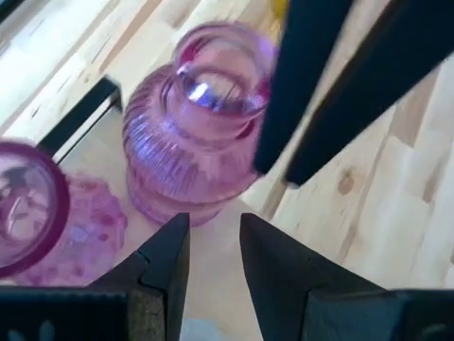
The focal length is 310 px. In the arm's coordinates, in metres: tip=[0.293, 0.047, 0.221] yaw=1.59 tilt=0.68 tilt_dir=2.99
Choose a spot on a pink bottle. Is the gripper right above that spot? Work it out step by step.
Pink bottle: pixel (199, 102)
Going straight down, the gripper lands at: (219, 226)
Gap right in the picture: about -0.010 m
Gap up in the picture: about 0.032 m
Picture right, in the arm's axes = (cos(yaw), sin(yaw)) = (cos(1.59), sin(1.59)) = (-0.019, 1.000)
Picture up, in the arm's axes = (-sin(yaw), cos(yaw)) = (-1.000, -0.019)
Move = gap right * picture right + gap up * picture up = -0.010 * (-0.019, 1.000) + 0.032 * (-1.000, -0.019) = (-0.032, -0.011) m
Target = tip + move = (0.293, 0.047) + (-0.032, -0.011) = (0.261, 0.036) m
Length of the move = sqrt((-0.032)^2 + (-0.011)^2) = 0.034 m
Lined up (within 0.02 m)? 0.034 >= 0.02, so no
